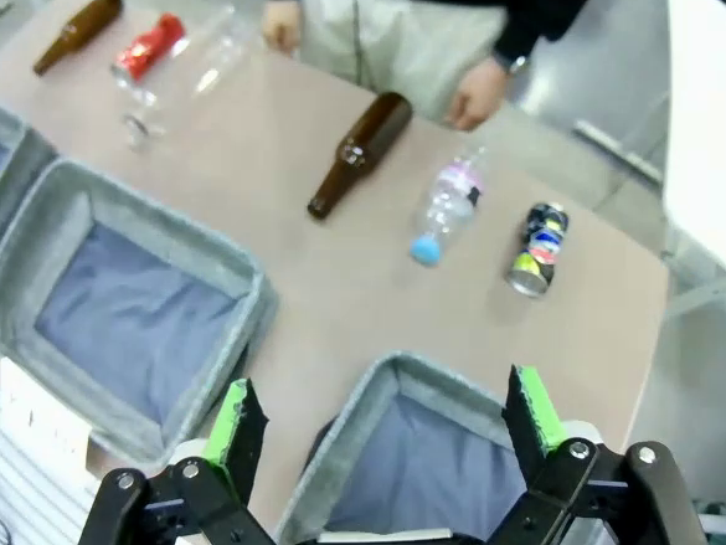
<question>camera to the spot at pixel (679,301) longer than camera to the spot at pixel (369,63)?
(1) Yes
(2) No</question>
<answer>1</answer>
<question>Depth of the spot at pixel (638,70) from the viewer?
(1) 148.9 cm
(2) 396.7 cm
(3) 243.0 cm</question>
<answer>1</answer>
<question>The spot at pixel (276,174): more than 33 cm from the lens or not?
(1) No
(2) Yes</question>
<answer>2</answer>
